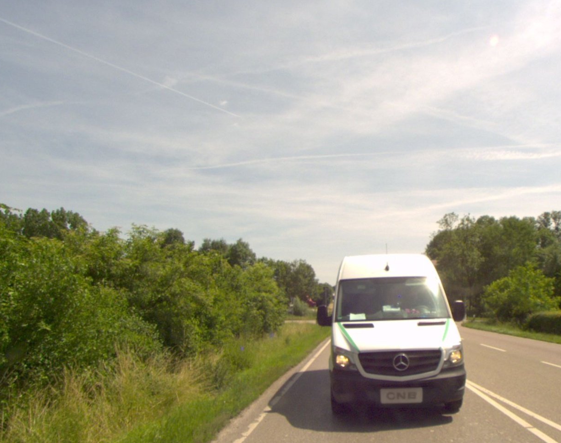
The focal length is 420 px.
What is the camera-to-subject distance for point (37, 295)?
18.9 feet

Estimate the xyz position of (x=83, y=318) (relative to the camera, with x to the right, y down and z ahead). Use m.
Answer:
(-2.74, 1.43, 6.46)

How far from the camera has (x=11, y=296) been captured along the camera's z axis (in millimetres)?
6304

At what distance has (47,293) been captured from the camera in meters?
5.86

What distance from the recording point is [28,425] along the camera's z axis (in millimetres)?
5661

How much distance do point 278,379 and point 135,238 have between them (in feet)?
18.7

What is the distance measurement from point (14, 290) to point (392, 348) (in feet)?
16.7

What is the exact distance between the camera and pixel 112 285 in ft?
37.4

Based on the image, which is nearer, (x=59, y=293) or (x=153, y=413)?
(x=59, y=293)

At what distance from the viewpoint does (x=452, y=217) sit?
63113 mm

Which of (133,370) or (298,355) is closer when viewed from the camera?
(133,370)

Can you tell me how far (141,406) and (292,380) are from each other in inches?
143

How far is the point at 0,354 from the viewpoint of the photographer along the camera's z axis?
527 cm

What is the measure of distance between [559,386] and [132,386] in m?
8.31

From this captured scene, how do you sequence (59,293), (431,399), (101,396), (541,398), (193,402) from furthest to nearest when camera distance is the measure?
(193,402) → (101,396) → (541,398) → (59,293) → (431,399)

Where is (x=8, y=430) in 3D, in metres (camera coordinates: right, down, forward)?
(-3.26, 2.57, 5.40)

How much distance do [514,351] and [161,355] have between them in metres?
11.9

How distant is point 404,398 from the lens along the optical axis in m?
5.17

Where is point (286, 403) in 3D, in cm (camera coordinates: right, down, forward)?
(11, 329, 729)

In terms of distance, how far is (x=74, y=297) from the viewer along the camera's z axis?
226 inches

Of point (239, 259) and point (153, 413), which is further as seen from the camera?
point (239, 259)

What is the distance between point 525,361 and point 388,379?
8403 millimetres

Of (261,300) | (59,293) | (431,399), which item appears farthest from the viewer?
(261,300)
